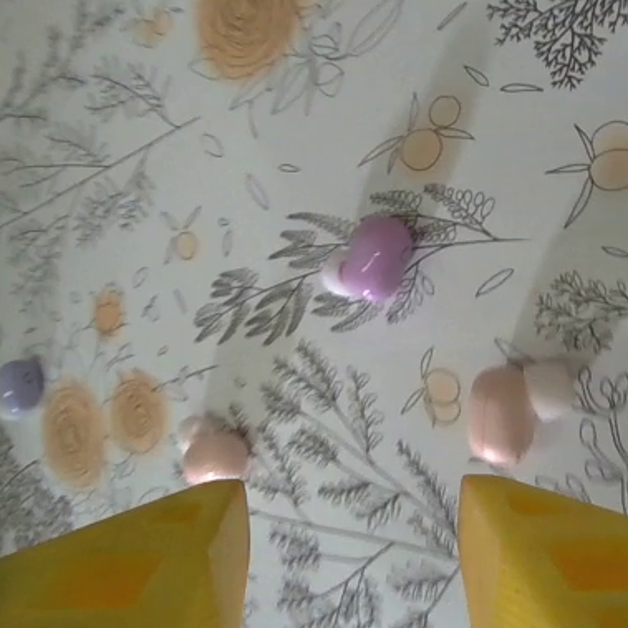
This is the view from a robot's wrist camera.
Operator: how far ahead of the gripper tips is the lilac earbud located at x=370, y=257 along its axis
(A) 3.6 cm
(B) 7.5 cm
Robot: (B)
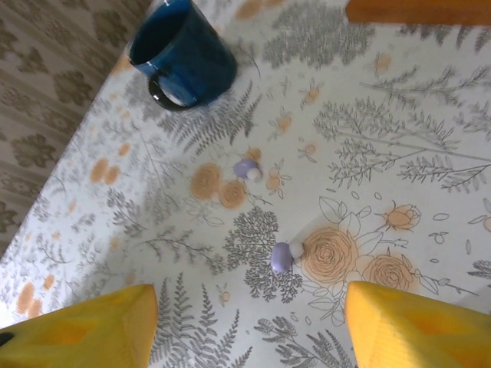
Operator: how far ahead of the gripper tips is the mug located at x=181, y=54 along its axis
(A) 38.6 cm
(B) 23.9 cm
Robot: (B)
